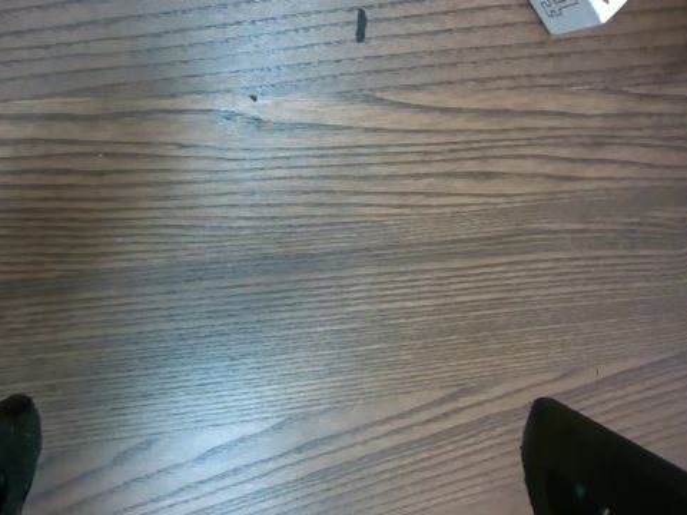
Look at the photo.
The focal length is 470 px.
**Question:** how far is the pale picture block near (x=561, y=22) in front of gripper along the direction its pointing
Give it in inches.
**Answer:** 6.4 inches.

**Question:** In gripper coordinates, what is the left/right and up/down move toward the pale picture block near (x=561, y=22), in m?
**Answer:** 0.129 metres to the right, then 0.077 metres up.

